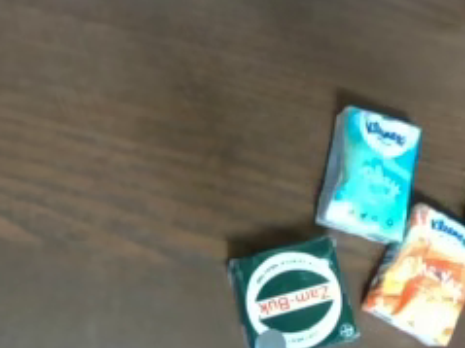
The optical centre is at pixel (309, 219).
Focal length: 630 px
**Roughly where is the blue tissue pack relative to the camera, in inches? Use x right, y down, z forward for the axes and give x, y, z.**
(1.3, -1.1, 14.8)

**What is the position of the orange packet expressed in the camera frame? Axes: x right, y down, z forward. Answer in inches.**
(2.6, 1.3, 14.8)

